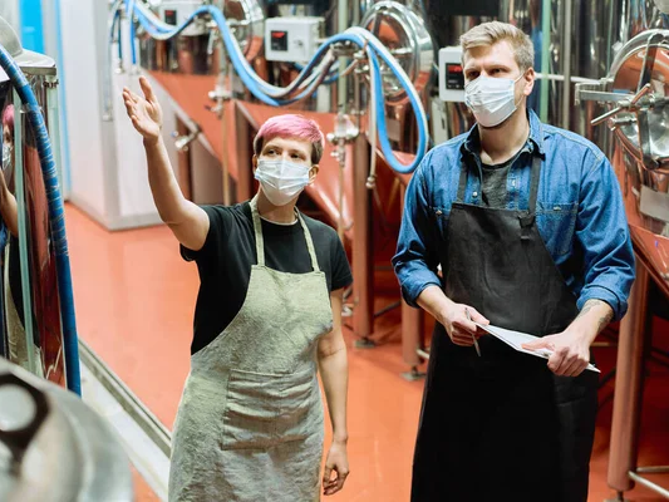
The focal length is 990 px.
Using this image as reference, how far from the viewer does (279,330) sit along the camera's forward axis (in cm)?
169

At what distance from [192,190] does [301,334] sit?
148 inches

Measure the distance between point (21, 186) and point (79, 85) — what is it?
432 centimetres

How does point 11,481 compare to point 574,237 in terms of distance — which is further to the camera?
point 574,237

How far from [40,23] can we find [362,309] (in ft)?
7.78

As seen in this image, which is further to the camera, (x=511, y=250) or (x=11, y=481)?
(x=511, y=250)

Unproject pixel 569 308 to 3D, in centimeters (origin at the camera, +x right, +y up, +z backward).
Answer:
(44, -11, -184)

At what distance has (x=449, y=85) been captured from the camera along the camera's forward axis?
3.07 metres

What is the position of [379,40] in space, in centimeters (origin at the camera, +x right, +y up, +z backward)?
(15, 72, -340)

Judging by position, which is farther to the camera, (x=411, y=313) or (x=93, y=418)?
(x=411, y=313)

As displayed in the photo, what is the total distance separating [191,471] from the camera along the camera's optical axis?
1.70 meters

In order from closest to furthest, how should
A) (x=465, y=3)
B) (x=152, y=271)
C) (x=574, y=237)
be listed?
1. (x=574, y=237)
2. (x=465, y=3)
3. (x=152, y=271)

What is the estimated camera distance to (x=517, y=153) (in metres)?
1.84

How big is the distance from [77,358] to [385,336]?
2557 mm

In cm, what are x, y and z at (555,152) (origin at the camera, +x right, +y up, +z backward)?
(41, 18, -183)

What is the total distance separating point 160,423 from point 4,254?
5.28 feet

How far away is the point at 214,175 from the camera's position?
207 inches

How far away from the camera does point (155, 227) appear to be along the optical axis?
18.6ft

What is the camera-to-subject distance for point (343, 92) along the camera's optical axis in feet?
12.2

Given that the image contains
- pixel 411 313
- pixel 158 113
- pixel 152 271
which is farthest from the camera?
pixel 152 271

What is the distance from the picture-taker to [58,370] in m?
1.81

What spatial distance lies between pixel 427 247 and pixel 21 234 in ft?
2.51

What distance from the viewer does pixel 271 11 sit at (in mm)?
4003
